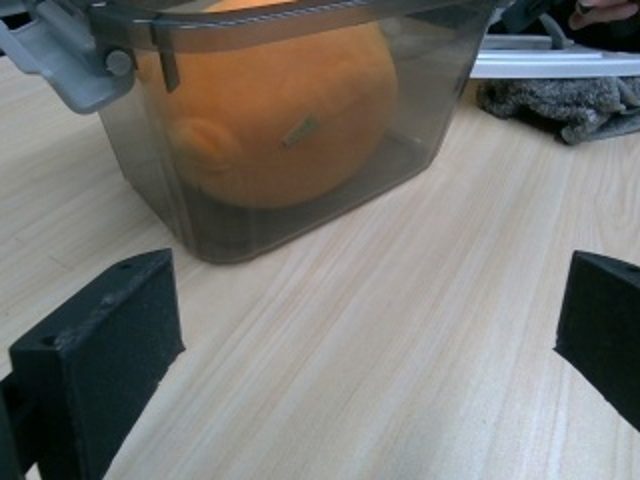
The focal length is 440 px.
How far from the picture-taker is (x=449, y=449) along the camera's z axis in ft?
0.562

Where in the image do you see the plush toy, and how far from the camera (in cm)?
(277,99), 17.7 cm

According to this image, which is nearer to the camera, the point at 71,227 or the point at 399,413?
the point at 399,413

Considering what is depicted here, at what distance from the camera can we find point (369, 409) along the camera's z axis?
0.182 meters

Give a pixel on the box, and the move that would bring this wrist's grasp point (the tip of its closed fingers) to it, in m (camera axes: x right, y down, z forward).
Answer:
(435, 91), offset (0.056, -0.096, 0.141)

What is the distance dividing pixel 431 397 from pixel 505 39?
380 millimetres

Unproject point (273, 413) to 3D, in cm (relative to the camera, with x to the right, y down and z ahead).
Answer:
(-1.9, 7.1, 17.9)

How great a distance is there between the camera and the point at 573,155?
0.341m

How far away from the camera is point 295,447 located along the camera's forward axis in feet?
0.555

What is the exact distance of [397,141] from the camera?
260 millimetres

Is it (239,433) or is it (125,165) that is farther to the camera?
(125,165)

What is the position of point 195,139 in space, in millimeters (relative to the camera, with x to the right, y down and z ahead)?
(-49, -40, 172)

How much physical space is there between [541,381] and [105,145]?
1.023ft

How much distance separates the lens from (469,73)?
0.270 m

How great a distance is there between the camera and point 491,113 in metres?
0.383

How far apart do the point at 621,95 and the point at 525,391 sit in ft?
0.889

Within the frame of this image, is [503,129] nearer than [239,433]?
No

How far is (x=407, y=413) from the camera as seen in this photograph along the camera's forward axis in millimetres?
181

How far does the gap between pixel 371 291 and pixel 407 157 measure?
0.100m
